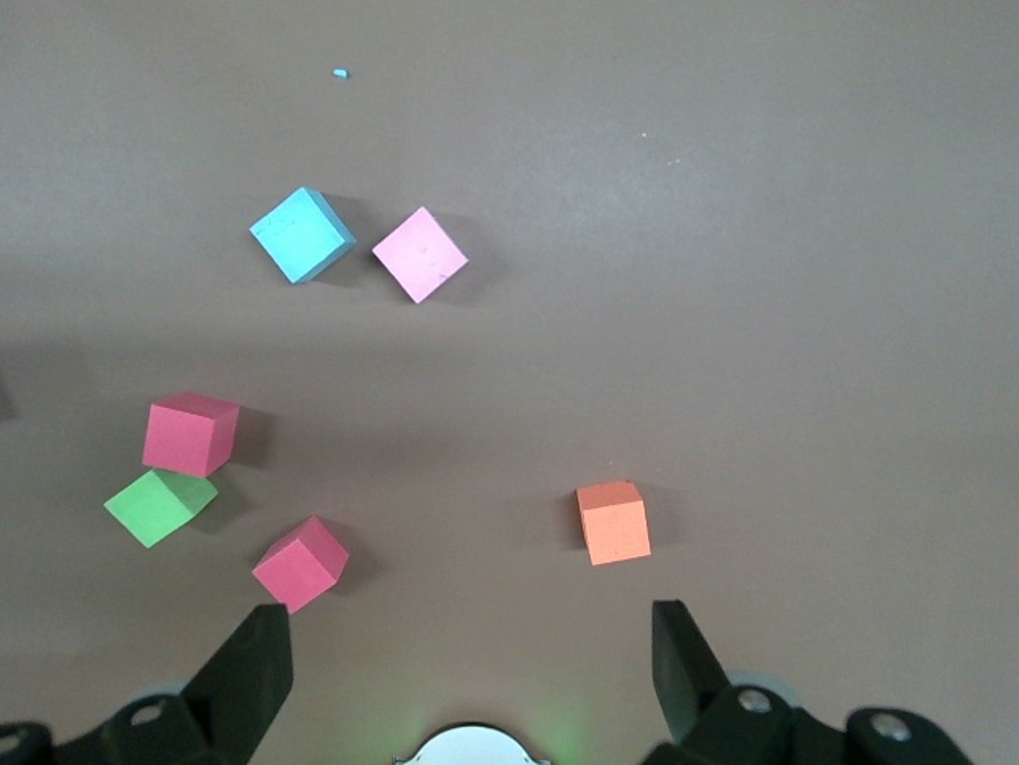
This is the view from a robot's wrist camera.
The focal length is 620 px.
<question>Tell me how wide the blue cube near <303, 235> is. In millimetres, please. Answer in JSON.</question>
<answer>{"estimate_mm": 68}</answer>
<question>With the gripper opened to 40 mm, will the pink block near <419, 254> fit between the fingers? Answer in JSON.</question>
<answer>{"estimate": false}</answer>
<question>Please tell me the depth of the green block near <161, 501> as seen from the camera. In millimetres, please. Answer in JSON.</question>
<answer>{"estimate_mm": 576}</answer>
